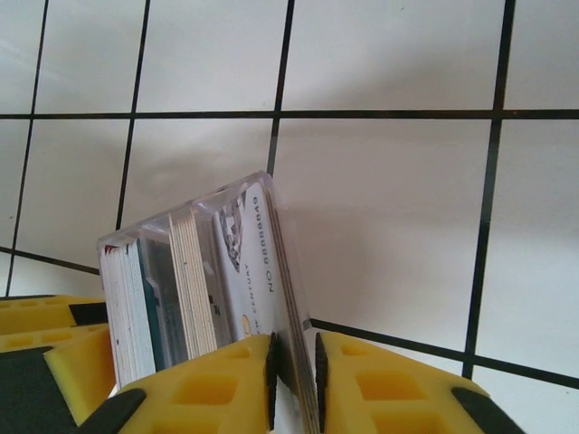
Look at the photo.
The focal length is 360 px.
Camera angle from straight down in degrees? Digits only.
23
